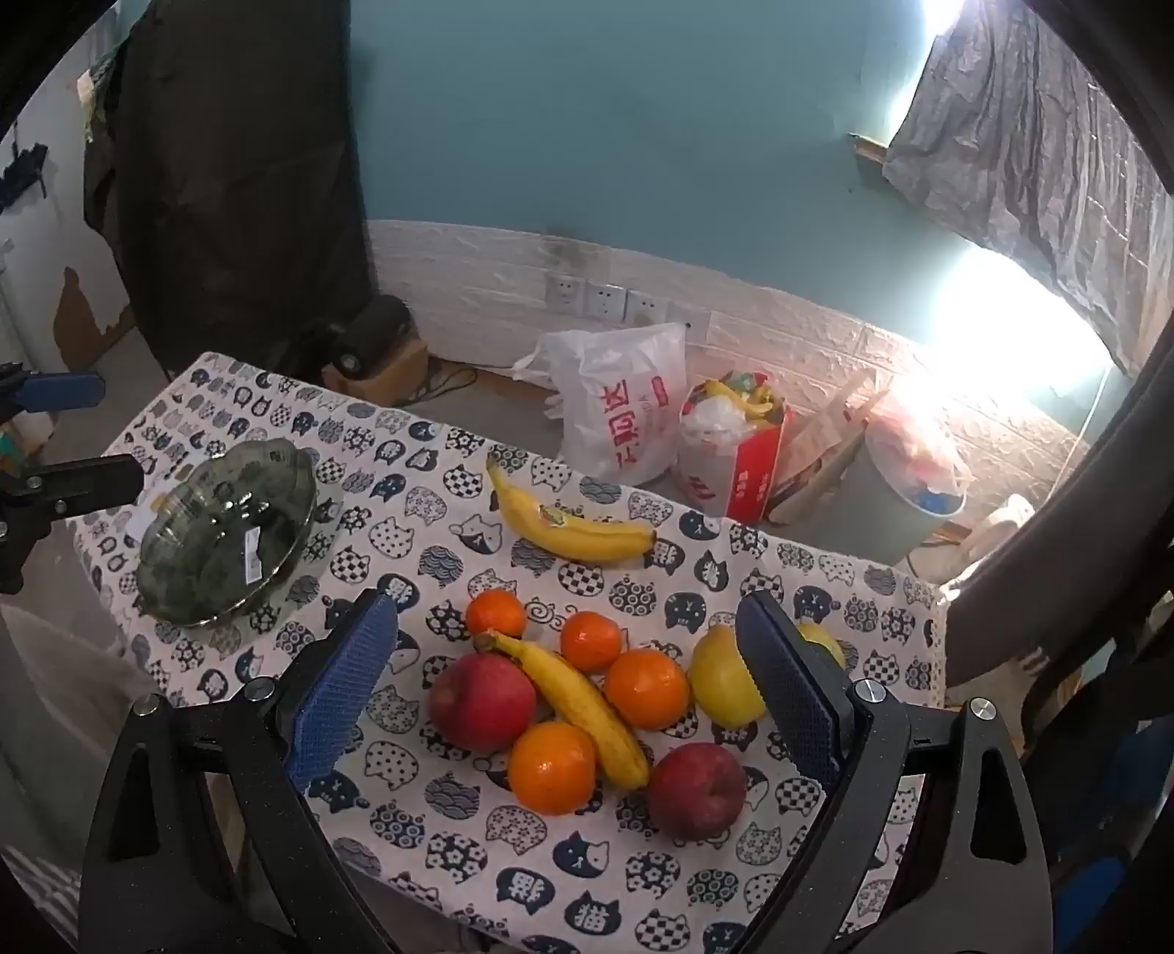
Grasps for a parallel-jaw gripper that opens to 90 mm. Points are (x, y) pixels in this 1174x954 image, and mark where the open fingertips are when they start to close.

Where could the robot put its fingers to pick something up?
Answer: [[551, 563], [575, 512]]

